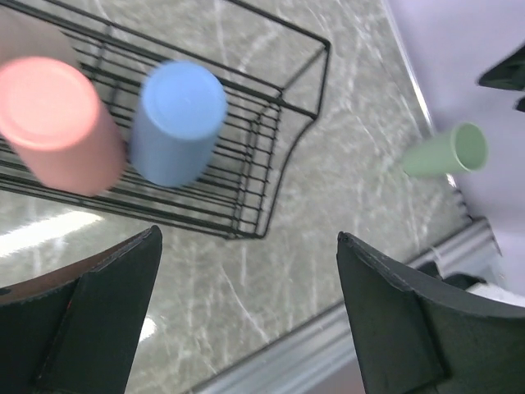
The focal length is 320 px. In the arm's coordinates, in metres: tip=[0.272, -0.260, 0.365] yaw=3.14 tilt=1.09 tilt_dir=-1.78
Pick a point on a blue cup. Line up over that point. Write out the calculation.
Blue cup: pixel (183, 106)
Going straight down, the gripper lands at: (169, 246)
Gap right in the image ≈ -0.024 m (as if seen from straight overhead; perspective puts the point's pixel right of the landing spot)
Gap up in the image ≈ 0.094 m
Image right, in the arm's axes = (cos(yaw), sin(yaw)) = (cos(3.14), sin(3.14)) = (-1.000, 0.002)
Image up, in the arm's axes = (-sin(yaw), cos(yaw)) = (-0.002, -1.000)
Move = gap right × image right + gap up × image up = -0.024 × (-1.000, 0.002) + 0.094 × (-0.002, -1.000) = (0.024, -0.094) m
New position = tip + move = (0.272, -0.260) + (0.024, -0.094) = (0.296, -0.354) m
Distance to move = √(0.024² + (-0.094)²) = 0.097 m
Lined up before moving (within 0.02 m)? 0.097 ≥ 0.02, so no
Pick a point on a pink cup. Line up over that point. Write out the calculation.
Pink cup: pixel (57, 123)
Going straight down, the gripper lands at: (169, 246)
Gap right in the image ≈ -0.099 m
Gap up in the image ≈ 0.070 m
Image right, in the arm's axes = (cos(yaw), sin(yaw)) = (cos(3.14), sin(3.14)) = (-1.000, 0.002)
Image up, in the arm's axes = (-sin(yaw), cos(yaw)) = (-0.002, -1.000)
Move = gap right × image right + gap up × image up = -0.099 × (-1.000, 0.002) + 0.070 × (-0.002, -1.000) = (0.099, -0.070) m
New position = tip + move = (0.272, -0.260) + (0.099, -0.070) = (0.371, -0.330) m
Distance to move = √(0.099² + (-0.070)²) = 0.121 m
Lined up before moving (within 0.02 m)? 0.121 ≥ 0.02, so no
